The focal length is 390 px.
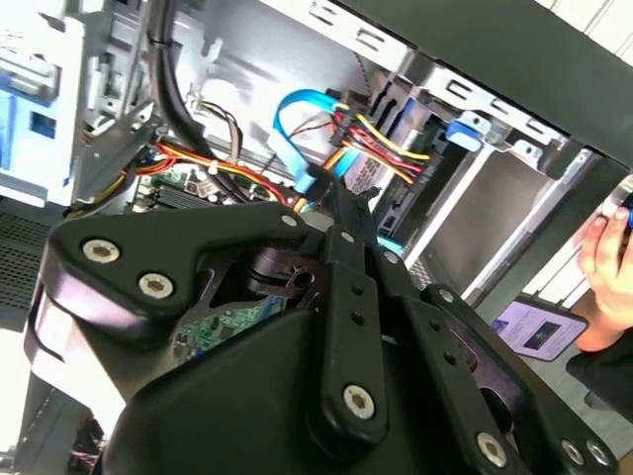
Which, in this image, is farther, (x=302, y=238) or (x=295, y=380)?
(x=302, y=238)

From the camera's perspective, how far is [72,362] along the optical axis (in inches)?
2.77

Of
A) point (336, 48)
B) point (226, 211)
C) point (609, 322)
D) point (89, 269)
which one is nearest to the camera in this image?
point (89, 269)

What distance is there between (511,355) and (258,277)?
0.233ft

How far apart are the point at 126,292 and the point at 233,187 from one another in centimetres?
23.2

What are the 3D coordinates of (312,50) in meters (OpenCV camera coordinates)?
(-0.003, -0.150, 0.318)

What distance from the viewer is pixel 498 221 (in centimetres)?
26.5

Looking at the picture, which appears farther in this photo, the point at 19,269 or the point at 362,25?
the point at 19,269

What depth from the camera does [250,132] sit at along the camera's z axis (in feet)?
1.147

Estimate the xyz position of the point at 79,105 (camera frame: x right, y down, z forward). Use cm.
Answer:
(-9.0, -5.0, 14.8)

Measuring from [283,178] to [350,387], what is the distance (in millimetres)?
318

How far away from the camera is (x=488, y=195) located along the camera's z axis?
286mm

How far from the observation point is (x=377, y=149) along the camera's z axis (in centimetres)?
20.1

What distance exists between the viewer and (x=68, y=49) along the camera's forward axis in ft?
0.435

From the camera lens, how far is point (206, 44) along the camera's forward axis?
257mm

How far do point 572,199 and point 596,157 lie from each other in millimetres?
23

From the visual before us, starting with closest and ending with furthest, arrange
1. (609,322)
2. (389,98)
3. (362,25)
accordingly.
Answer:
(362,25) < (389,98) < (609,322)

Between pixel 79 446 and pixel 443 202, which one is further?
pixel 79 446

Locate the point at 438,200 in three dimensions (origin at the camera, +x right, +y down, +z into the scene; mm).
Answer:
(71, -20, 224)

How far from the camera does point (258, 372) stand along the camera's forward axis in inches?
2.70

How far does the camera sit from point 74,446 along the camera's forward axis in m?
0.326

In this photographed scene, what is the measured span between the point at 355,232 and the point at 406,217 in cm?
10.2

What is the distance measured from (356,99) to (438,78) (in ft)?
0.454
